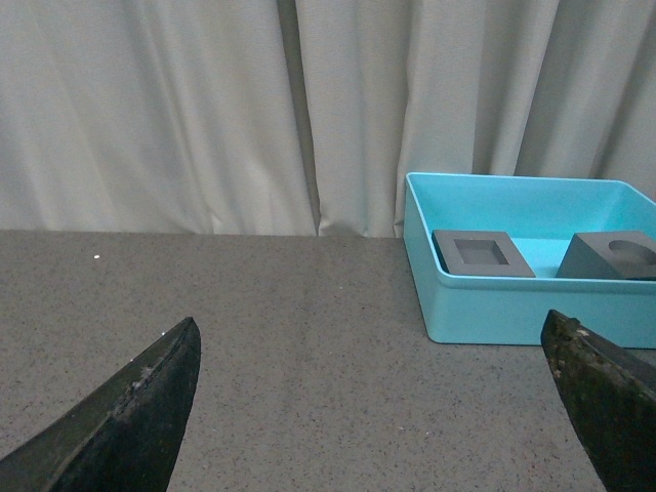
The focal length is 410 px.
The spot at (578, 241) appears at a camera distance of 49.7cm.
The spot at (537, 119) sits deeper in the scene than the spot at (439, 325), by 13.3cm.
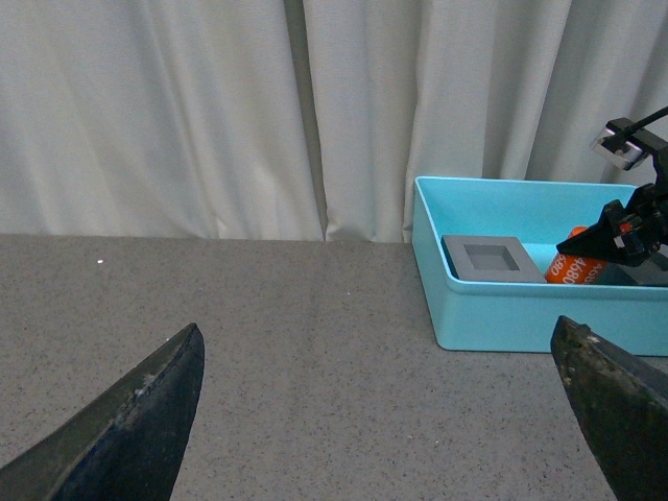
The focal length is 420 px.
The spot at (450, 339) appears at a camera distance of 44.1cm.
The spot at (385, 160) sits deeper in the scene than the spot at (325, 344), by 12.1cm.
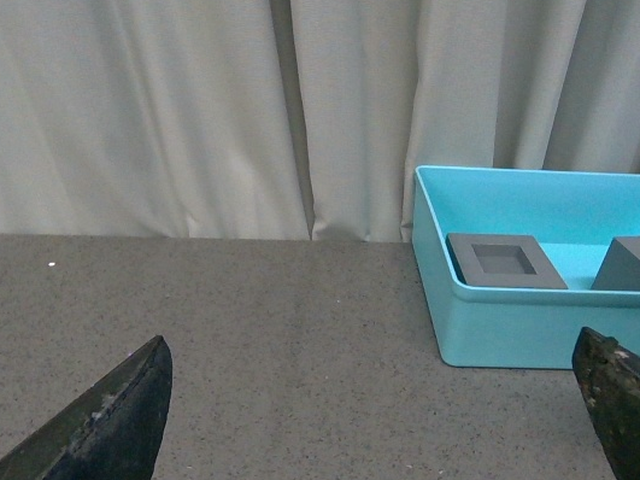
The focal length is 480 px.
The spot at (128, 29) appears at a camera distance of 50.6cm.
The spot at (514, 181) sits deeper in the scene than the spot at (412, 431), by 20.6cm.
